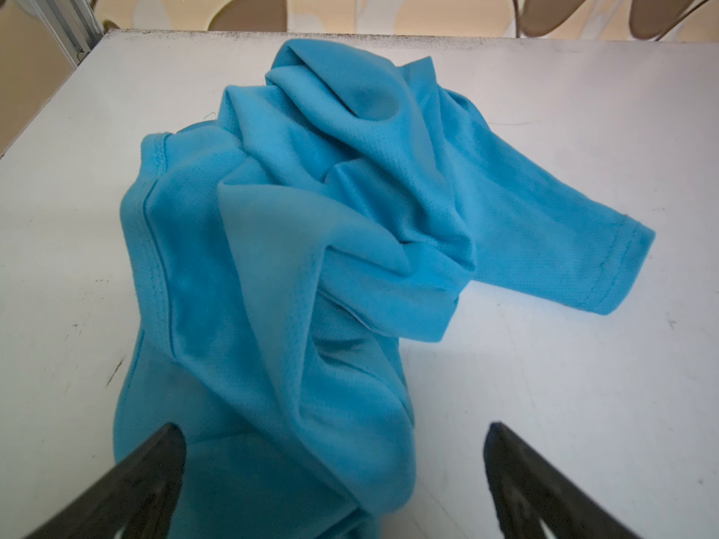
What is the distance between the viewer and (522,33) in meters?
0.358

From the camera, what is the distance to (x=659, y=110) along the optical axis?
0.921 feet

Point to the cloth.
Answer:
[302,234]

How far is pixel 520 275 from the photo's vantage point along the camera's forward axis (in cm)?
17.0

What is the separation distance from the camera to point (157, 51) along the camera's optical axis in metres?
0.282

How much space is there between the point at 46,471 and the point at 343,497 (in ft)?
0.412

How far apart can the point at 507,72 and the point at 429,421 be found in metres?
0.309

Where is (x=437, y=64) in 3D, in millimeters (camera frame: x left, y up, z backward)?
(-74, 187, -299)

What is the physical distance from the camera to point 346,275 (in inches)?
3.97

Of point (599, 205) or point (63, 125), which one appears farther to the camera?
point (63, 125)

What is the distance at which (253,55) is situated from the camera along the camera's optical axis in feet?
0.950

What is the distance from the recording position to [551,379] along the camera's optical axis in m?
0.154

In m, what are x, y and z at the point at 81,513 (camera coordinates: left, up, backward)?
(0.056, -0.046, -0.057)

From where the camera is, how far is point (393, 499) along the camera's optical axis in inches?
3.65

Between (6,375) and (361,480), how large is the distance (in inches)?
6.88

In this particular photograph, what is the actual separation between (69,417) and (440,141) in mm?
220

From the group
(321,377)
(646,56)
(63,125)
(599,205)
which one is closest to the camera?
(321,377)

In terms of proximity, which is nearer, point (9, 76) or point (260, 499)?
point (260, 499)
